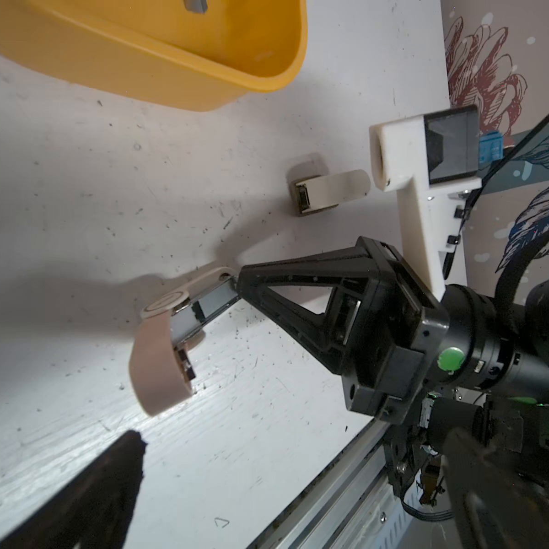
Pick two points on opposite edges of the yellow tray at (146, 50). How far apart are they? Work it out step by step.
True size ≈ 13.5 cm
Edges: (4, 55), (304, 55)
Apparent size = 304 - 4 = 300 px
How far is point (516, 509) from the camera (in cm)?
6.6
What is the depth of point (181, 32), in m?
0.189
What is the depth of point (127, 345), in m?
0.164
